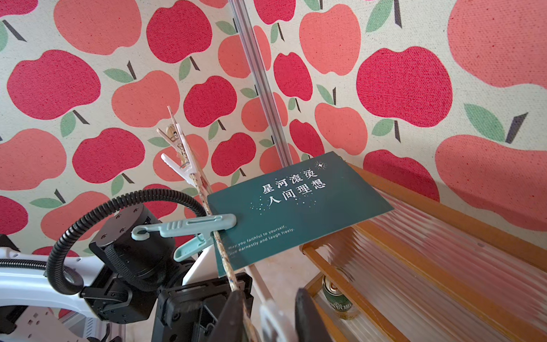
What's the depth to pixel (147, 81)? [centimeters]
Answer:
67.4 centimeters
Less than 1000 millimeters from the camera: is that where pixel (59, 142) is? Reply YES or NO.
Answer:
YES
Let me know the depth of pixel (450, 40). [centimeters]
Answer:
34.4 centimeters
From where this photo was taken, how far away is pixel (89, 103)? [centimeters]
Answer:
62.7 centimeters
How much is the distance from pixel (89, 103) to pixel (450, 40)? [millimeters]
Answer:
805 millimeters
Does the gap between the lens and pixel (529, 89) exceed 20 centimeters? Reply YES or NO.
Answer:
YES
